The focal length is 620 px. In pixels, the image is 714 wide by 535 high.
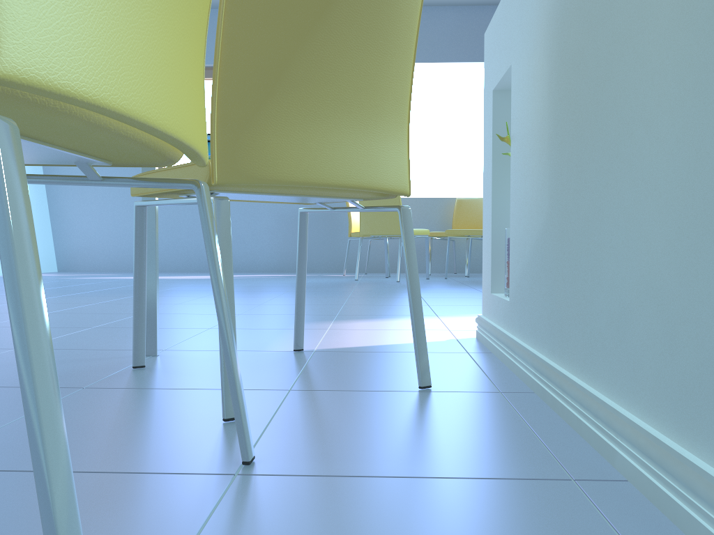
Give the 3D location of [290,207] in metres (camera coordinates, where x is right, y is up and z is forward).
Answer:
(-0.63, 0.57, 5.89)

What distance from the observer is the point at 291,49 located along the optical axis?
0.91m

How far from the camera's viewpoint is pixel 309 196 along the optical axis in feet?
3.52

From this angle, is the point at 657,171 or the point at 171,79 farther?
the point at 657,171

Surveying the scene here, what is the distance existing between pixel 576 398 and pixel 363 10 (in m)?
0.65

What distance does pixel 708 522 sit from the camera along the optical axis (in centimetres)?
49

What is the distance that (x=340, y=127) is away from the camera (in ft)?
3.20

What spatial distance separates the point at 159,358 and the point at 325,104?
27.6 inches

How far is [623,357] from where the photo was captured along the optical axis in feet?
2.25

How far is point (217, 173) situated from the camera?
882mm

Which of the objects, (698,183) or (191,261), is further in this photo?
(191,261)

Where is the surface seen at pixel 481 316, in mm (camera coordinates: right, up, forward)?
(322, -127, 1602)

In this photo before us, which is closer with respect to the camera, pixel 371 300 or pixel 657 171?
pixel 657 171

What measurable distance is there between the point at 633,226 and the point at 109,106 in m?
0.53

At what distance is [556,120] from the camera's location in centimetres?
95

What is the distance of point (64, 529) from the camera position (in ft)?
1.10

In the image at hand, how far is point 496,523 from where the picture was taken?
0.54 metres

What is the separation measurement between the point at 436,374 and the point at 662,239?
25.2 inches

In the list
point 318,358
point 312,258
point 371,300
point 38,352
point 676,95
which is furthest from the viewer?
point 312,258

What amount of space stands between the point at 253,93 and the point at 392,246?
16.4 feet

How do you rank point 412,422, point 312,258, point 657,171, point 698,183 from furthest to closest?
point 312,258
point 412,422
point 657,171
point 698,183

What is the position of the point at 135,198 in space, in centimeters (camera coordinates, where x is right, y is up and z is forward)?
(-213, 66, 594)

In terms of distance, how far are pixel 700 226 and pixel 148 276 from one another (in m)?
1.12
